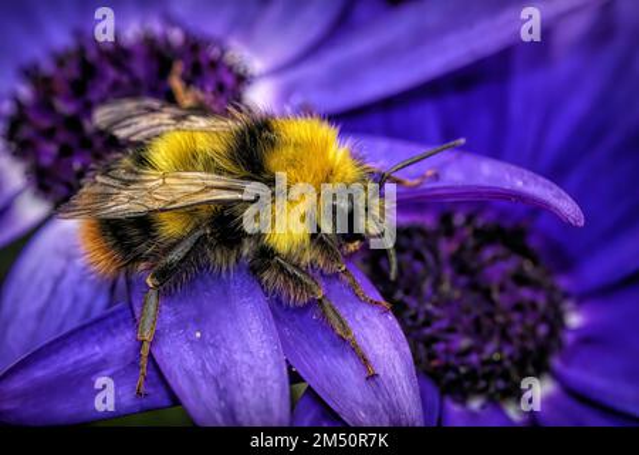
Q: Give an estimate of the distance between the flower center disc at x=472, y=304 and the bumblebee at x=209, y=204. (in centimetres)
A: 2 centimetres
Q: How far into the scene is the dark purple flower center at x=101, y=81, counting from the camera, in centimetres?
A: 8 centimetres
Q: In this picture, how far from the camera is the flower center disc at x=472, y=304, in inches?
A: 3 inches
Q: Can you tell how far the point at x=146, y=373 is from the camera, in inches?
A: 3 inches
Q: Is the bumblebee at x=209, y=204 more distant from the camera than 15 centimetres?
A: no
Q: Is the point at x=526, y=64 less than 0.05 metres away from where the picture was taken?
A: no
